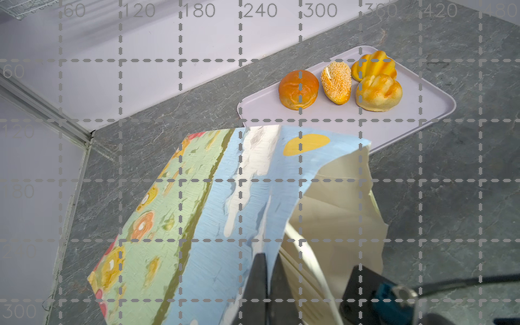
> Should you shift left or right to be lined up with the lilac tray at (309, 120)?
right
